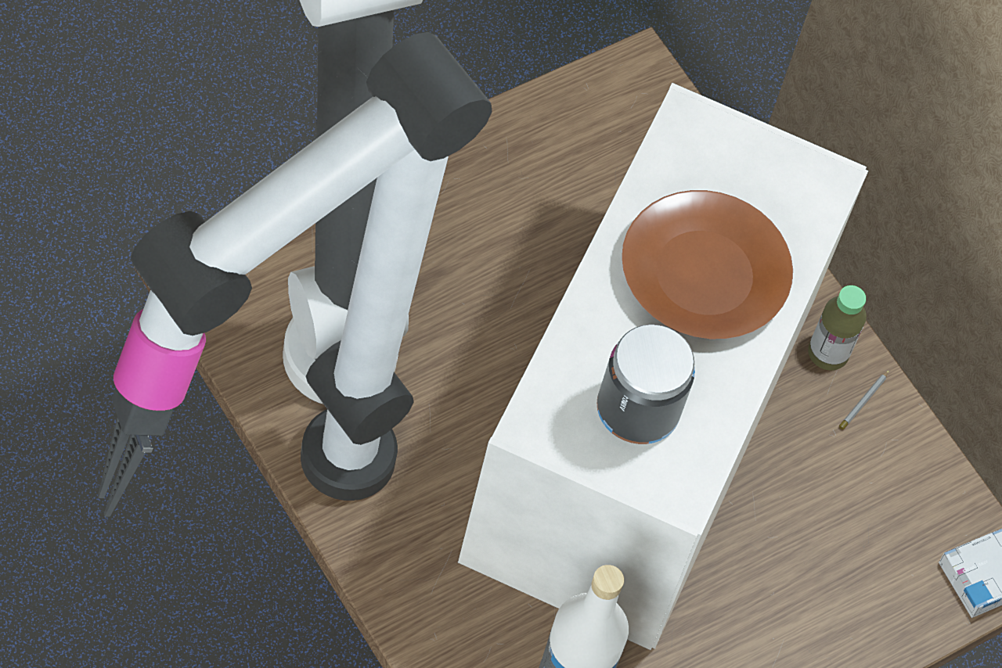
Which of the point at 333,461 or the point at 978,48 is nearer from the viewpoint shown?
the point at 333,461

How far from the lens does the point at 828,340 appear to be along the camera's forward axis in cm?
348.8

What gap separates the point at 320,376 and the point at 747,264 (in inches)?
18.32

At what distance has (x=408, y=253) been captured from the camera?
2.987 m

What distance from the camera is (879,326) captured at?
417.7cm

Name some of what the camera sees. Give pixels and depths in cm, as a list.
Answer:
- bottle (589,626): 309.1 cm
- plate (707,264): 325.0 cm

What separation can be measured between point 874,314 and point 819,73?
0.357 metres

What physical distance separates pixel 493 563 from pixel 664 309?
1.140 ft

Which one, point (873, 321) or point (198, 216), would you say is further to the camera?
point (873, 321)

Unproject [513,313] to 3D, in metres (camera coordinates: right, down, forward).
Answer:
(0.014, -0.024, 3.525)

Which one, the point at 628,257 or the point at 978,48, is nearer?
the point at 628,257

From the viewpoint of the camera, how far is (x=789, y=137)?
3.348m

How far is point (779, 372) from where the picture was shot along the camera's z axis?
3408mm

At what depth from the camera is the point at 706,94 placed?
4503 mm

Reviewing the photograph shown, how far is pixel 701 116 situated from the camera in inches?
131.79

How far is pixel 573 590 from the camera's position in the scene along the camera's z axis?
3.299m

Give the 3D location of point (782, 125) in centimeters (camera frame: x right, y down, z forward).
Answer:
(38.1, -28.2, 418.0)

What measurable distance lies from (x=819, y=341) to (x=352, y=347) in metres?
0.623
